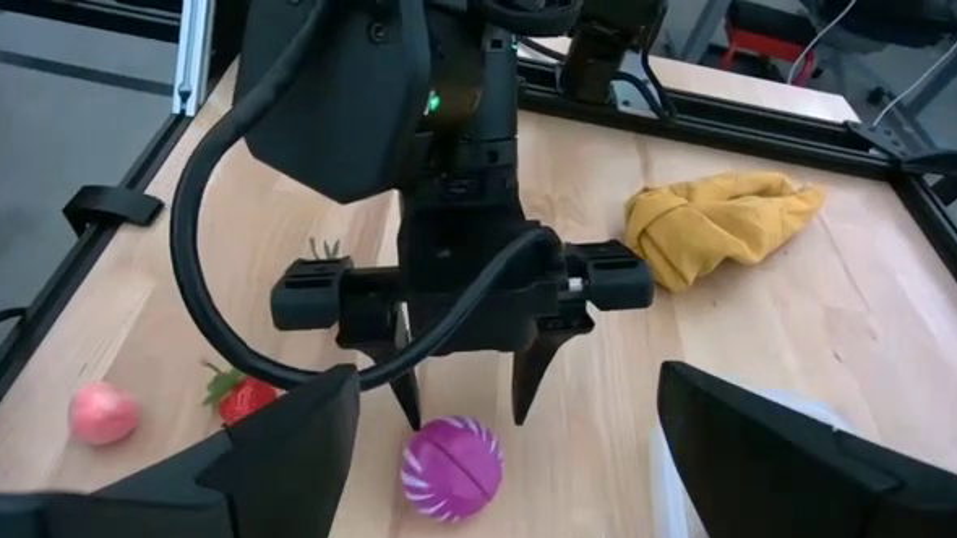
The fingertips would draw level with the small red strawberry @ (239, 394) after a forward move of 0.150 m.
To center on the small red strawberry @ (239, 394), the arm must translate left.
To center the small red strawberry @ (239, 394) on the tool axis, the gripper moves 0.128 m left and 0.095 m down.
